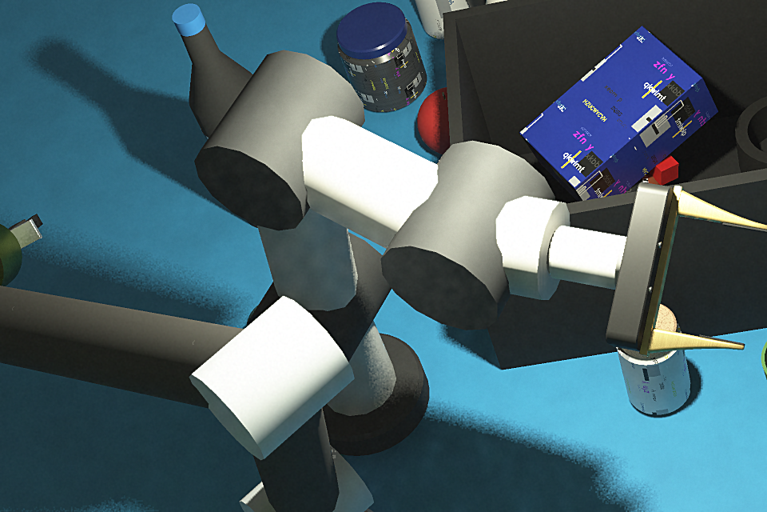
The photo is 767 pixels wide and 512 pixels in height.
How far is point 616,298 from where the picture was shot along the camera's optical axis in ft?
3.893

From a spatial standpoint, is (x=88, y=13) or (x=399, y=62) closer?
(x=399, y=62)

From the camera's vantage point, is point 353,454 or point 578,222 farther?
point 353,454

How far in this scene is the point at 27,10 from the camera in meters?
2.205

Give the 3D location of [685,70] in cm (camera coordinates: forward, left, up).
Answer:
(157.2, -29.5, 18.1)

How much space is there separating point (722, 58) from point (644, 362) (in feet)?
1.283

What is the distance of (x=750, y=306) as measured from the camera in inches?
61.24

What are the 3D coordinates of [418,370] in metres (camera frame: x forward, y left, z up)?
(1.613, -0.035, -0.114)

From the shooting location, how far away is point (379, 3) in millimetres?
1872

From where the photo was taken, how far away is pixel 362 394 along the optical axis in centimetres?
157.3

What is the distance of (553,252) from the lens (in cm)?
120.8

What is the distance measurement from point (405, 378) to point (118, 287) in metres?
0.405

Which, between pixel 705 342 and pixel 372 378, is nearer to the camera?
pixel 705 342

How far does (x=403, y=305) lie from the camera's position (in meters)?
1.715

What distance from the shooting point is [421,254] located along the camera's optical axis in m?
1.200

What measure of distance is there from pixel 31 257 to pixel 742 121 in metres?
0.836

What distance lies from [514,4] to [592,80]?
4.49 inches
